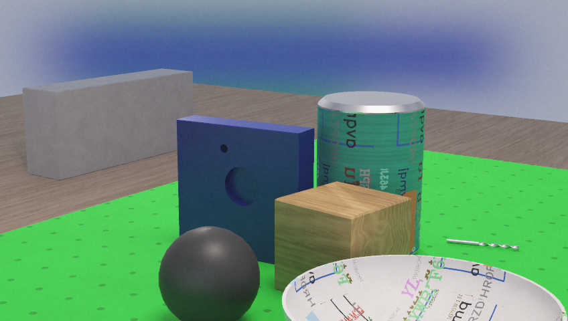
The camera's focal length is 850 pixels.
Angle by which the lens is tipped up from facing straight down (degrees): 77
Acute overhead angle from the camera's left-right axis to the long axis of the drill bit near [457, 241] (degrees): 17
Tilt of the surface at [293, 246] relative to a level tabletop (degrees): 90
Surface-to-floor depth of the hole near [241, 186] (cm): 0.6
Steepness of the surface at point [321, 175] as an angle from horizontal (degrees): 90
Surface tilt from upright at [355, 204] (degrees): 90
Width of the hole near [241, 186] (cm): 2.7
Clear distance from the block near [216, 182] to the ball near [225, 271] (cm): 7.6
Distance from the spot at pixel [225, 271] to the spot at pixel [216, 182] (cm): 14.7
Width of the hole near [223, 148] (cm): 0.6
